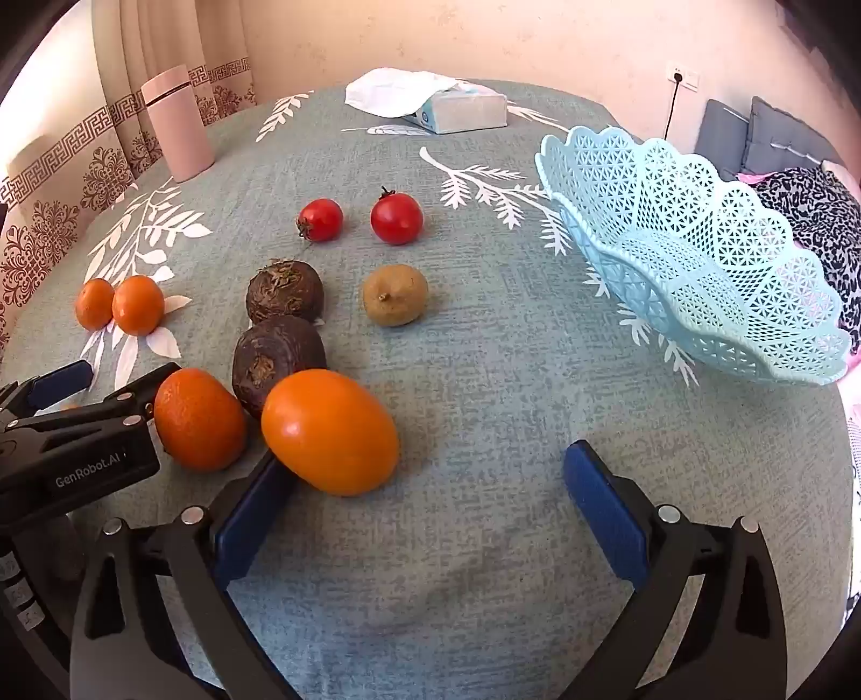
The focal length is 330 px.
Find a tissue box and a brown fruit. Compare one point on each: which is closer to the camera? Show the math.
Tissue box: pixel (464, 107), depth ≈ 26.8 cm
Brown fruit: pixel (393, 290), depth ≈ 13.1 cm
Compare the depths: 13.1 < 26.8
Answer: brown fruit
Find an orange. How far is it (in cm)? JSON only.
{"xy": [324, 426], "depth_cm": 8.5}
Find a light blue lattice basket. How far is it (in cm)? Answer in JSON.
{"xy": [689, 246], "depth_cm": 17.4}
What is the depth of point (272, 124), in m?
0.357
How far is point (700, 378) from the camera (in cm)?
12.2
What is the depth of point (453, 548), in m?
0.090
